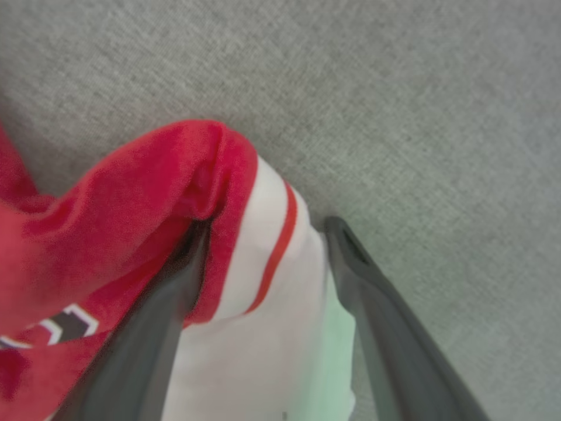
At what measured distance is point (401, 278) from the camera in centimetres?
10.7

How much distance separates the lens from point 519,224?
0.115 meters

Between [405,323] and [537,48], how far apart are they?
4.01 inches

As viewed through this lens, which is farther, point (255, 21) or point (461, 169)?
point (461, 169)

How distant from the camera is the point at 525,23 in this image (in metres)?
0.091

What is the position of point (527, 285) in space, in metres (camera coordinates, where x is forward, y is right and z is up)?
(0.128, 0.109, -0.033)

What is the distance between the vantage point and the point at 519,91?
9.7 cm

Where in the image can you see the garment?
(123, 193)

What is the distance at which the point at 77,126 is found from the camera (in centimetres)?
6.7

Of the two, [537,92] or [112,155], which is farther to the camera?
[537,92]

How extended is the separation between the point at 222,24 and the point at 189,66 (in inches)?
0.53

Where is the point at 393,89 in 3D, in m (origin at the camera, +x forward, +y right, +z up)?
(0.085, 0.033, 0.036)

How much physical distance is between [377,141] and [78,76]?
0.272 feet

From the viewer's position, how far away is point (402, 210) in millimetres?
98

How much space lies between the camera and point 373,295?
0.074 m

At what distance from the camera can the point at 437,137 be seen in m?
0.093

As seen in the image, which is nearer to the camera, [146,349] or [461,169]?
[146,349]

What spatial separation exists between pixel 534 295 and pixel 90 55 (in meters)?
0.190
